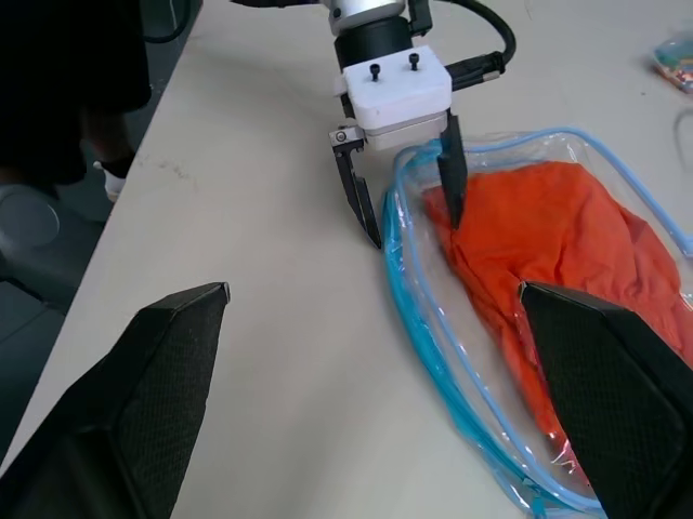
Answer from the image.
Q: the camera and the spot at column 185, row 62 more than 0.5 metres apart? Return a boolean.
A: False
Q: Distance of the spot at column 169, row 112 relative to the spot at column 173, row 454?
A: 0.347 metres
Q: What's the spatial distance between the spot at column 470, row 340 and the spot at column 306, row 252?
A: 0.121 metres
